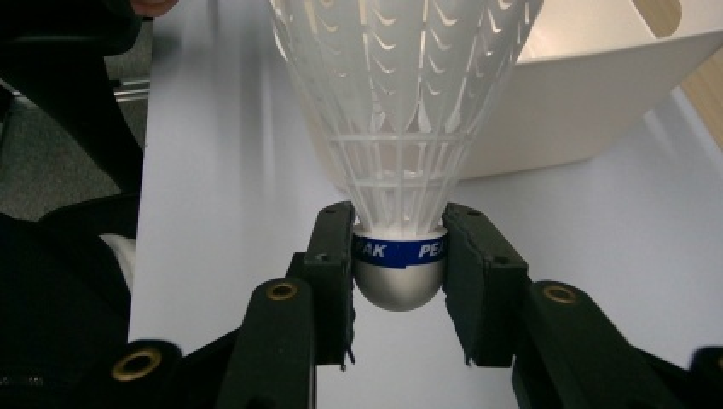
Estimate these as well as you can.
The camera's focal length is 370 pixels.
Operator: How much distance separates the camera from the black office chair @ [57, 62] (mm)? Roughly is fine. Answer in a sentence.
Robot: I'd say 320 millimetres.
